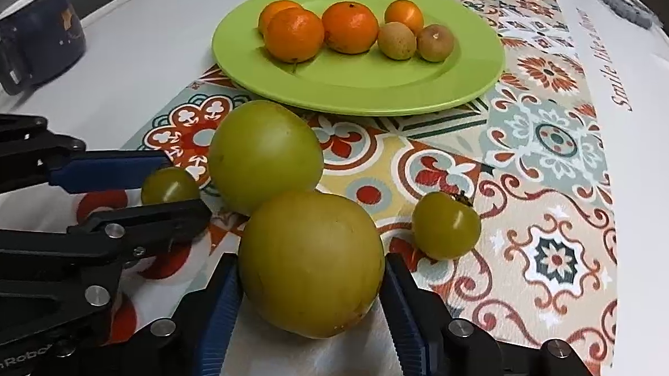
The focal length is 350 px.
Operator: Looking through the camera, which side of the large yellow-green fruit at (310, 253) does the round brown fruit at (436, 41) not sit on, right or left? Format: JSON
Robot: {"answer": "left"}
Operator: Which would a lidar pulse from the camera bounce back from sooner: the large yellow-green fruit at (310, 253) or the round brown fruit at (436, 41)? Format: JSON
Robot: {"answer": "the large yellow-green fruit"}
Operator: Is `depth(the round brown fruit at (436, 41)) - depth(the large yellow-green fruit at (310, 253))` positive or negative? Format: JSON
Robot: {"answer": "positive"}
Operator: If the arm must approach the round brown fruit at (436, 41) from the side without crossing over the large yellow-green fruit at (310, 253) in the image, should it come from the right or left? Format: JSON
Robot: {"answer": "right"}
